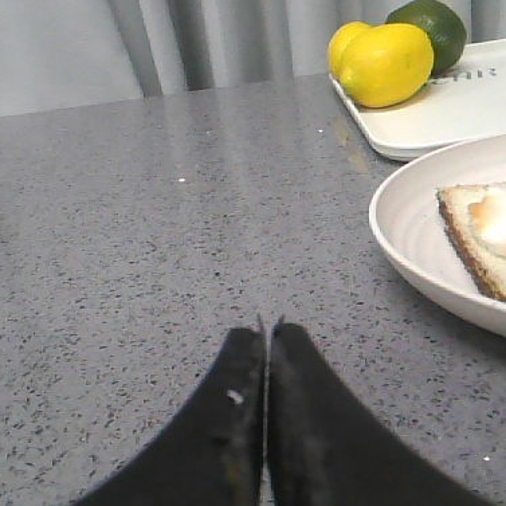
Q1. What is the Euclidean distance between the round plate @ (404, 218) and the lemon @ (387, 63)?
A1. 221 mm

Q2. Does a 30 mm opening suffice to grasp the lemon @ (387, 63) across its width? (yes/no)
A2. No

